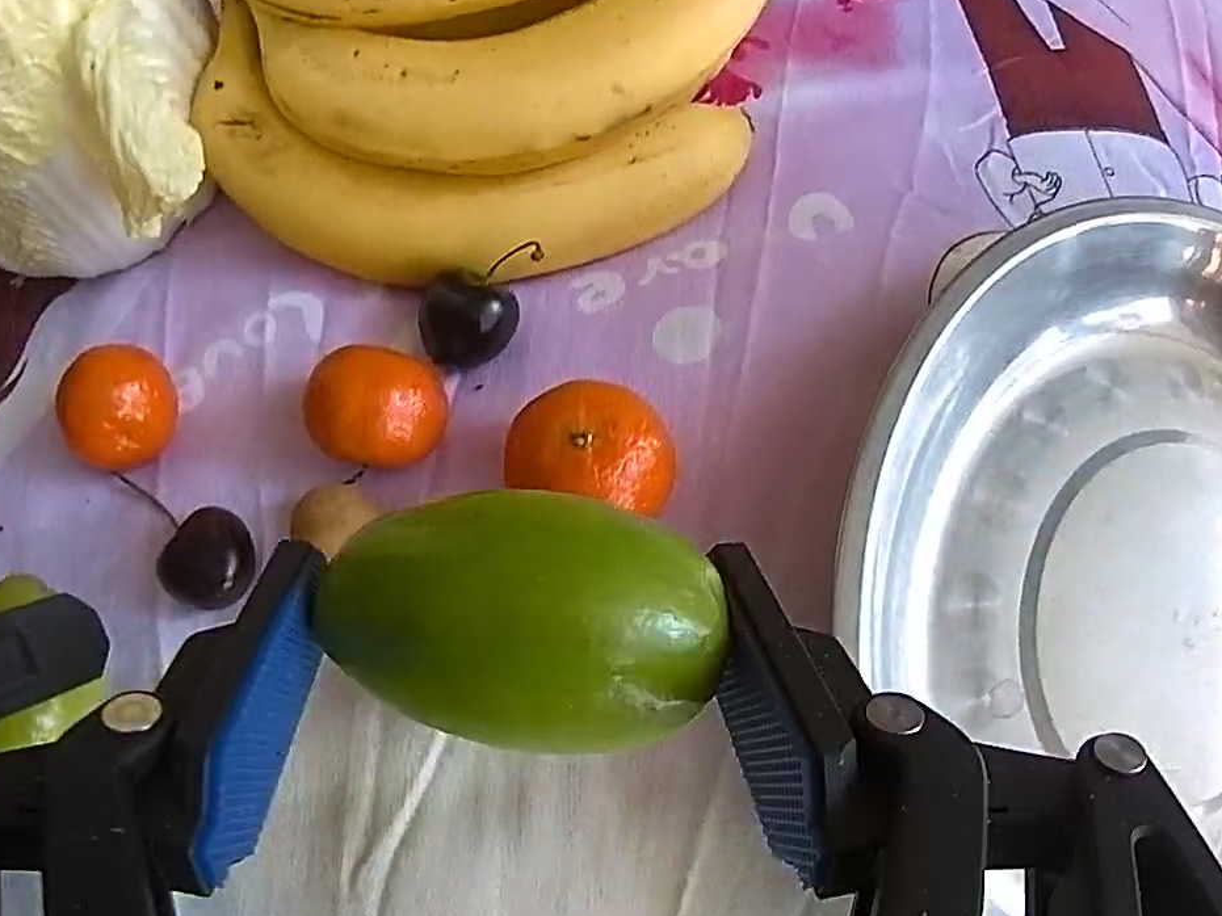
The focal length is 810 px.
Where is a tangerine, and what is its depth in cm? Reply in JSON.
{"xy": [587, 435], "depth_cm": 19.6}
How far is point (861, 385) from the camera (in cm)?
22.0
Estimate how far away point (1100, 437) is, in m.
0.201
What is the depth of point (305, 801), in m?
0.190
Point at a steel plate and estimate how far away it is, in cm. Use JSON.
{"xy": [1155, 499], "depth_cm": 18.9}
